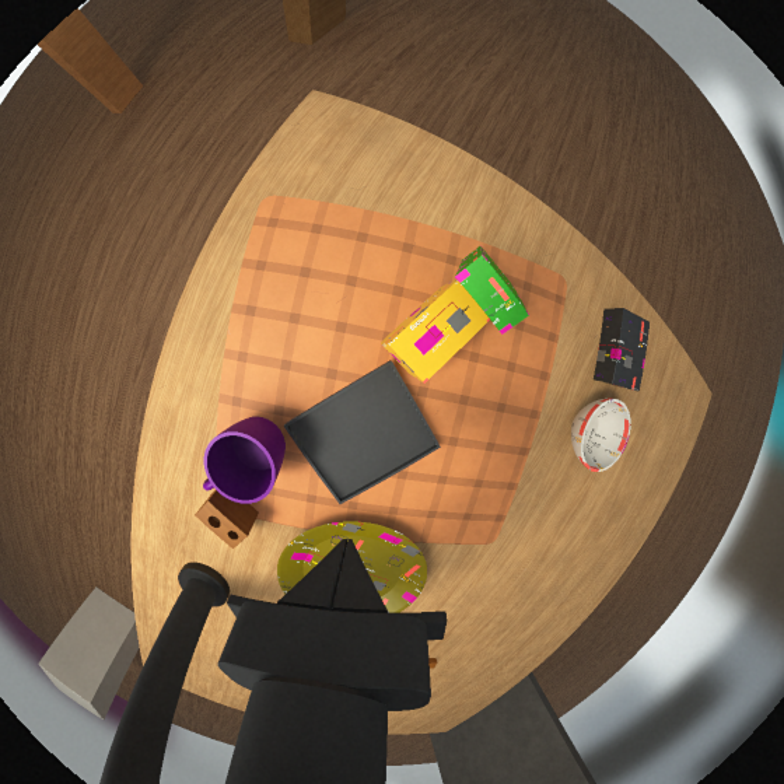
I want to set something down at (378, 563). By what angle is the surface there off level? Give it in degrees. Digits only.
0
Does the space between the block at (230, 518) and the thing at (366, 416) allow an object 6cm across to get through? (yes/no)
Yes.
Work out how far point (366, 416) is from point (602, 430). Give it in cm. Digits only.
37
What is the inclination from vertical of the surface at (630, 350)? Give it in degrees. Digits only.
90
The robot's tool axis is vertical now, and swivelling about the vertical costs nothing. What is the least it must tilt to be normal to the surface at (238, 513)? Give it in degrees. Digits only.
90
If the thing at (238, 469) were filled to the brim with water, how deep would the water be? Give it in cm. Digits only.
7
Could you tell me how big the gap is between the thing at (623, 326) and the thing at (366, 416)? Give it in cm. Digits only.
26
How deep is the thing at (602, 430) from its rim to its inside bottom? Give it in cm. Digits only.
5
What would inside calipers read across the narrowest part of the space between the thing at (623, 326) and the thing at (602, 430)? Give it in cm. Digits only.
2
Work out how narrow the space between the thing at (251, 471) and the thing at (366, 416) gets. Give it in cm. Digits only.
1
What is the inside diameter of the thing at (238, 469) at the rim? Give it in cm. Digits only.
7
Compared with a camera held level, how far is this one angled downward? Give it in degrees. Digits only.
77
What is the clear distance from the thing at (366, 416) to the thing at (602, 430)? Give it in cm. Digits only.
19
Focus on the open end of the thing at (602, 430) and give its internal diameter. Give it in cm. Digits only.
10
